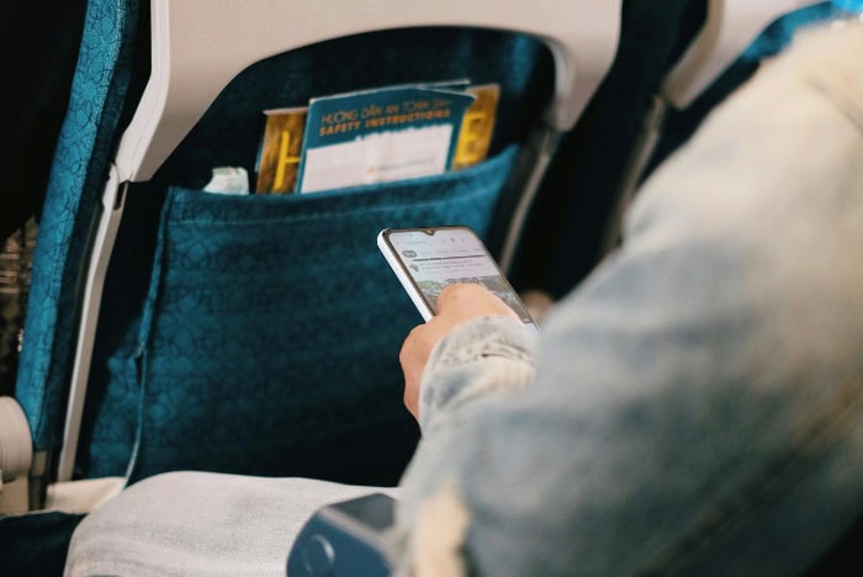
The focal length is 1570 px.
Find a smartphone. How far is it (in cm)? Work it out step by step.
Location: (444, 265)
Edges: (377, 241), (538, 326)
Apparent size = √((538 − 377)² + (326 − 241)²) = 182 px
Real size ≈ 12.5 cm
Depth = focal length × real size / apparent size = 1570 × 12.5 / 182 = 107.8 cm
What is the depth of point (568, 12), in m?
1.12
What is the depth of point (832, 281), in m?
0.67
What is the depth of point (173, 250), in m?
1.07
